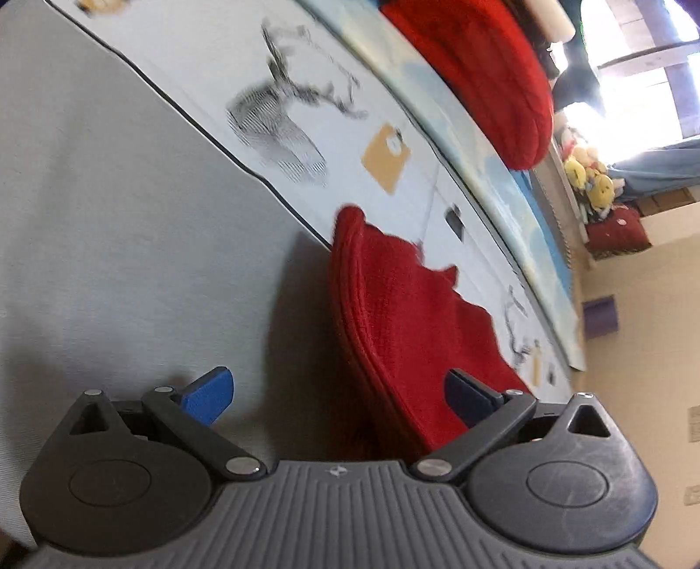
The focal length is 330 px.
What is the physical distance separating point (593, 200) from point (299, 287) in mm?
1641

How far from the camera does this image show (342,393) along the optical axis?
282 mm

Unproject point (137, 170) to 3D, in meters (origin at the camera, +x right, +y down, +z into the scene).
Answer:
(-0.152, -0.091, 0.195)

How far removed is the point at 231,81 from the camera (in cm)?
26.4

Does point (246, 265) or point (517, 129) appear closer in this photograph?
point (246, 265)

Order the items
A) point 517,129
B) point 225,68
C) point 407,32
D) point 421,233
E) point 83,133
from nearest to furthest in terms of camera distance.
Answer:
1. point 83,133
2. point 225,68
3. point 421,233
4. point 407,32
5. point 517,129

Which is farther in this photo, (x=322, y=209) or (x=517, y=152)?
(x=517, y=152)

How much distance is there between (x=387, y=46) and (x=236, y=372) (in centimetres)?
64.0

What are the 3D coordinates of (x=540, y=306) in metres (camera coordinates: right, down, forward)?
(0.555, 0.037, 0.794)

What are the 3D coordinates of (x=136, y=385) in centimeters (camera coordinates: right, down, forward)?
(-13.2, 5.9, 17.3)

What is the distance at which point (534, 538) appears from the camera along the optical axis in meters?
0.036

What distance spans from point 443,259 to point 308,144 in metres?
0.252

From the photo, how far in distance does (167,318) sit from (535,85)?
32.58 inches

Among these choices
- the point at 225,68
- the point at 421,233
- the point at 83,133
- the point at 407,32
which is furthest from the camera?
the point at 407,32

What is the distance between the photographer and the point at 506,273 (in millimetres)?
636

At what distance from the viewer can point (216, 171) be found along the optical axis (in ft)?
0.792

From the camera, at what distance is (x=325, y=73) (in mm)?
362

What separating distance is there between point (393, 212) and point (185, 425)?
1.178ft

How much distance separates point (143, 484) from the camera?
0.157 ft

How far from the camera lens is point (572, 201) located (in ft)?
3.953

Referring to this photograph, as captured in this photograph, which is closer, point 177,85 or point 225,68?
point 177,85

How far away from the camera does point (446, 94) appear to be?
0.625 m

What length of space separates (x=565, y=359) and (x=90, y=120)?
1.314 metres
